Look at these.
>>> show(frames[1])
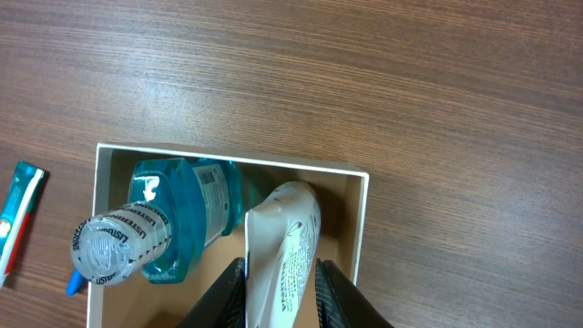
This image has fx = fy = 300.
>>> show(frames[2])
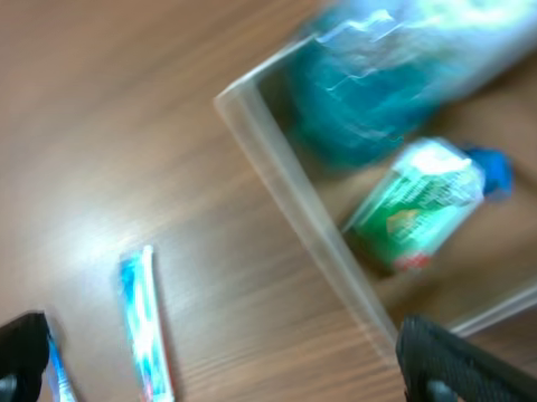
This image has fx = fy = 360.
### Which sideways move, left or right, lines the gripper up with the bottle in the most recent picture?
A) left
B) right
B

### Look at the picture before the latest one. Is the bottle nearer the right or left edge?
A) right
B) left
B

